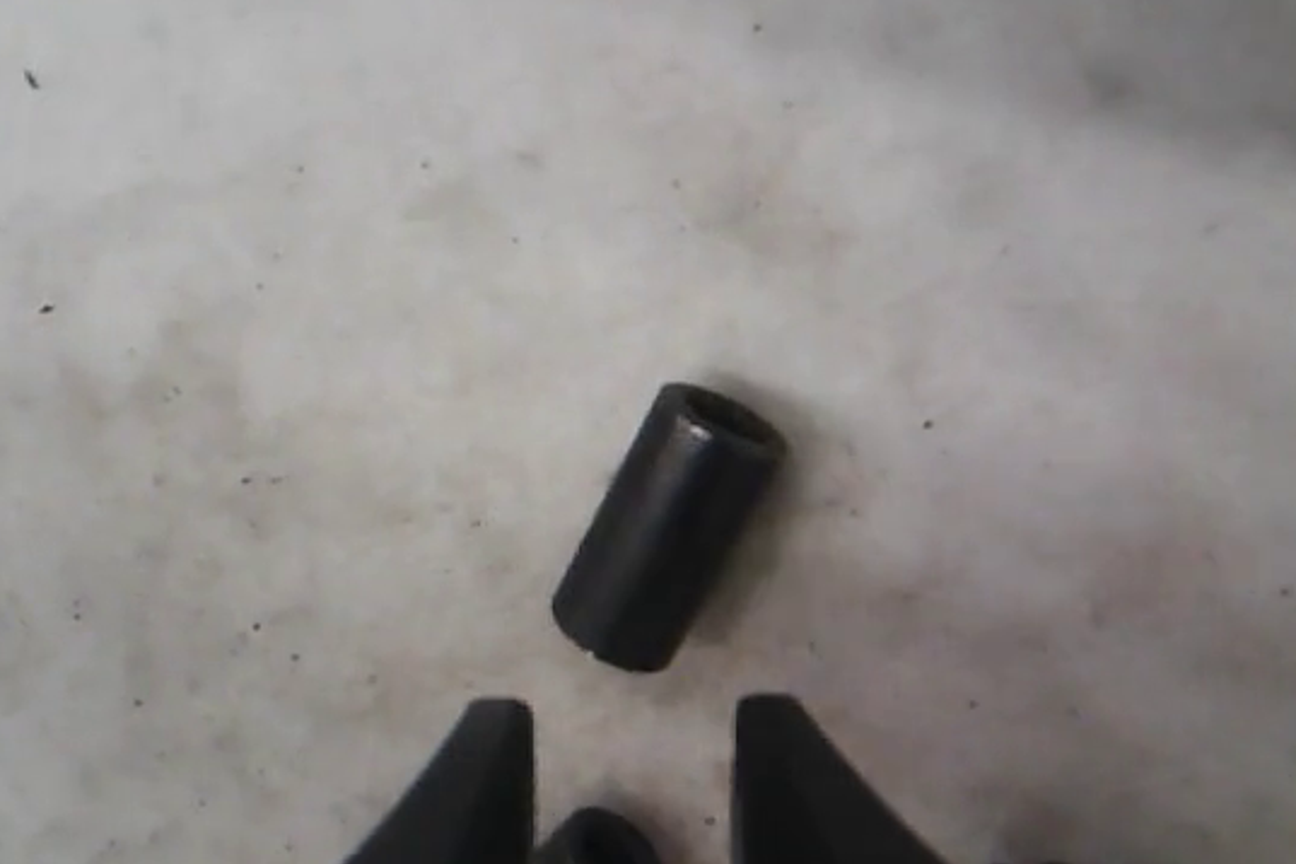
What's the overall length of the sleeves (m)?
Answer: Around 0.037 metres.
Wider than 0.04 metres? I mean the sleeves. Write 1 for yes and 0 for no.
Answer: 0
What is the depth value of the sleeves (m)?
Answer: Around 0.142 metres.
